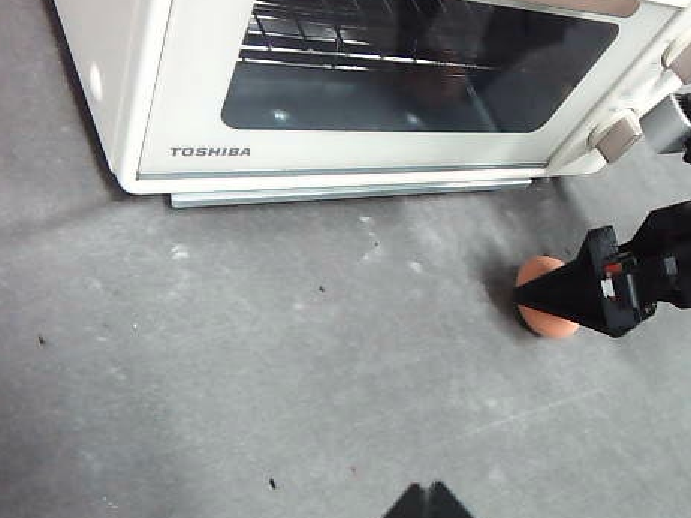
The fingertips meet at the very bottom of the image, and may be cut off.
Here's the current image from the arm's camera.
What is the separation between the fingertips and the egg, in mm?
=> 340
